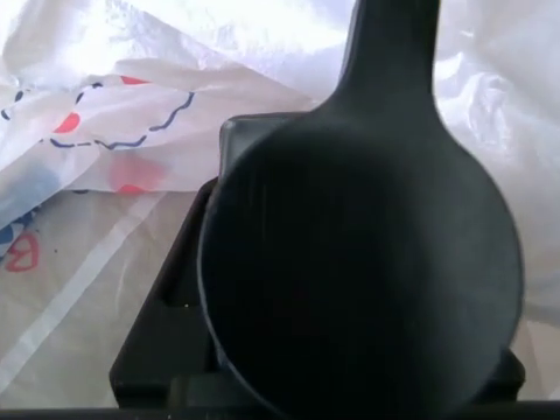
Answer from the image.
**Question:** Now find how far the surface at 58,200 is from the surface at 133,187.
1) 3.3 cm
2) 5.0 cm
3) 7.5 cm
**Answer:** 1

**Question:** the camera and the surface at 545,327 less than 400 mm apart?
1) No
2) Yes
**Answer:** 2

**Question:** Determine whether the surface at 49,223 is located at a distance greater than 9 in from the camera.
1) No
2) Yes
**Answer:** 1

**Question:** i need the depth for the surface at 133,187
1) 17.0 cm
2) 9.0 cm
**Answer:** 1

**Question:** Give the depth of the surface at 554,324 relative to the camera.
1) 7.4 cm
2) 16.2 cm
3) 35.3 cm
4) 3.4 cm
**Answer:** 2

